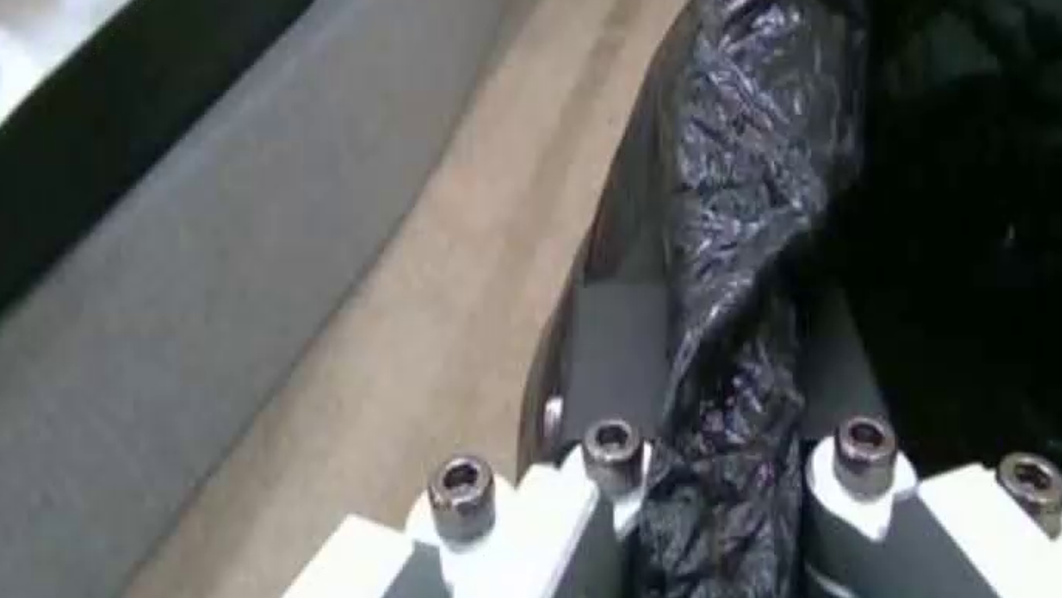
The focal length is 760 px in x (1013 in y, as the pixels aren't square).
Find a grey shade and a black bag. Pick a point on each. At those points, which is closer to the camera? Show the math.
Grey shade: at (39, 470), depth ≈ 47.5 cm
Black bag: at (1010, 75), depth ≈ 17.2 cm
Depths: 17.2 < 47.5
Closer: black bag
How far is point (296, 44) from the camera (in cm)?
65.6
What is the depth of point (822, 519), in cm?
9.8
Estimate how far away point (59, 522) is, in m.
0.490
